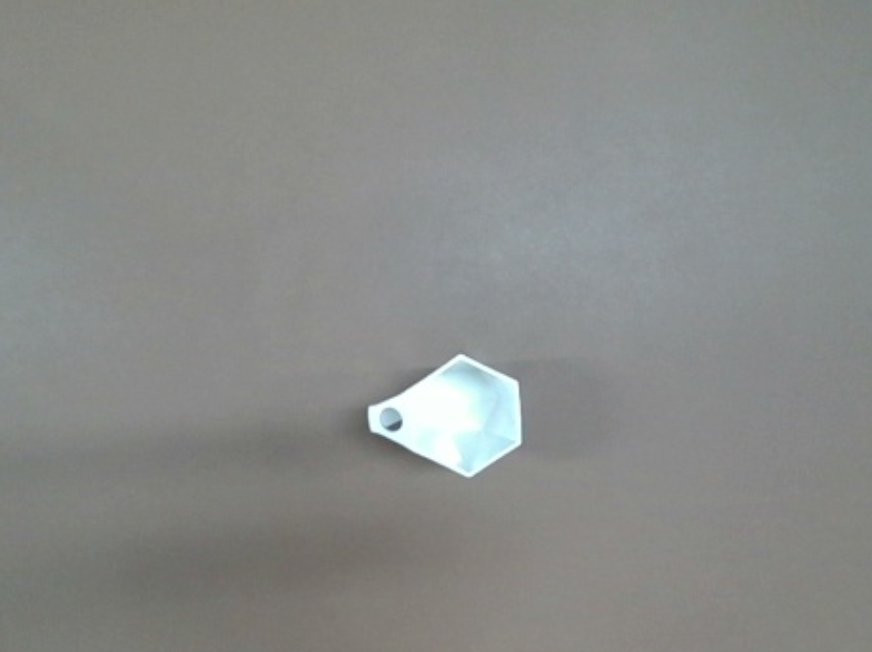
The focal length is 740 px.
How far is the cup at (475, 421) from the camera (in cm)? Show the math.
Physical size: about 9.9 cm
Opposite edges: (407, 389), (519, 442)
Size in pixels = sqrt((519 - 407)^2 + (442 - 389)^2) = 124 px
Distance = focal length * physical size / size in pixels = 740 * 9.9 / 124 = 59.1 cm
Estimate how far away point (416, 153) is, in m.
0.579
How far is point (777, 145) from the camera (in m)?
0.573
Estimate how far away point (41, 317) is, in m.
0.607
